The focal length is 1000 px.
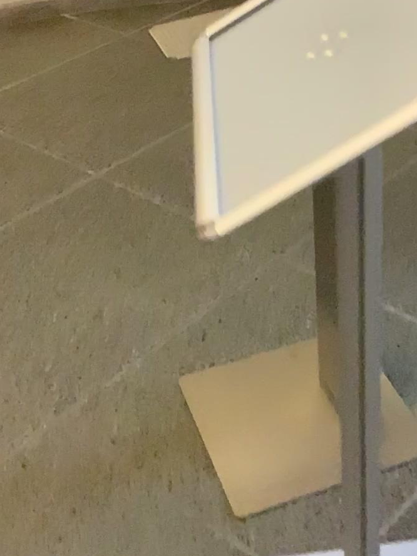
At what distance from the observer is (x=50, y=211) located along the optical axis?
266 centimetres

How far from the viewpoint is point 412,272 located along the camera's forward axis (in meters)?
2.29

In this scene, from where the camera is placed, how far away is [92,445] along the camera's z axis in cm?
196

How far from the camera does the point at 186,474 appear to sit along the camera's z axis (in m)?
1.87

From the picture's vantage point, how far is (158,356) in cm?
215

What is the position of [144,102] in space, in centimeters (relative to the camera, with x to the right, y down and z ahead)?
(-20, -55, 313)

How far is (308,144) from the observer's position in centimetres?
87

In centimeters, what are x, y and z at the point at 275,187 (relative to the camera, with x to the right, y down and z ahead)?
(6, -8, 86)

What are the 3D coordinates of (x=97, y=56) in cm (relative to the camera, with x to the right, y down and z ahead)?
(-38, -77, 347)

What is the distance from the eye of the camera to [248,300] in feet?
7.48

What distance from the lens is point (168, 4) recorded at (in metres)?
3.77

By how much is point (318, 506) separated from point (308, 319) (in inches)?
20.9

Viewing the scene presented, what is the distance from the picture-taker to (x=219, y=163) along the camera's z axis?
940 millimetres
